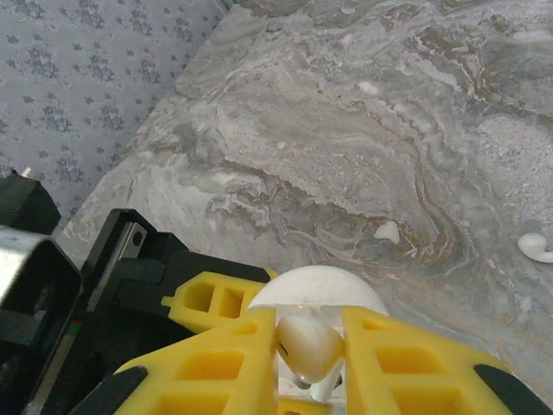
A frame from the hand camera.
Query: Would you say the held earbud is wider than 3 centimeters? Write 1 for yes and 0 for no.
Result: 0
